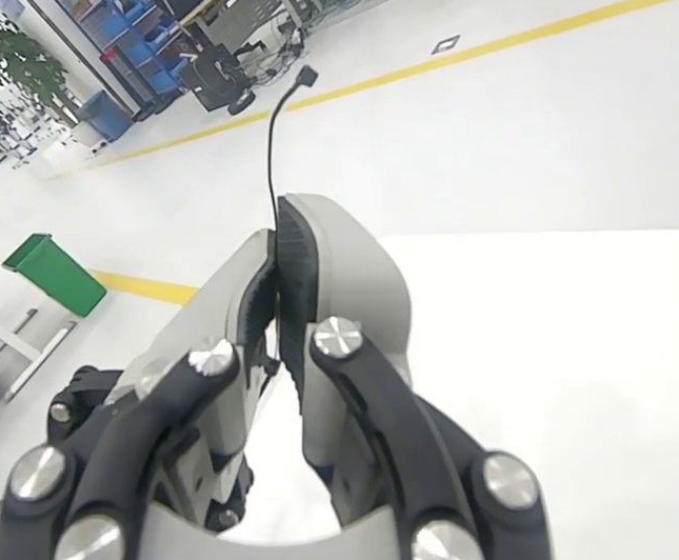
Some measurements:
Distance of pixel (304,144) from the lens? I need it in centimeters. Roughly 249.9cm
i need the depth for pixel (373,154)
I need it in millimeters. Roughly 2073mm
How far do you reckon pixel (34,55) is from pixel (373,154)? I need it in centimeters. Roughly 450.3cm
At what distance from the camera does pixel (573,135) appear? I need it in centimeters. Roughly 153.5cm
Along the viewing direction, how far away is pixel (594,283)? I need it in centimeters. Roughly 39.8cm
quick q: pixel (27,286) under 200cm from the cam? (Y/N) N
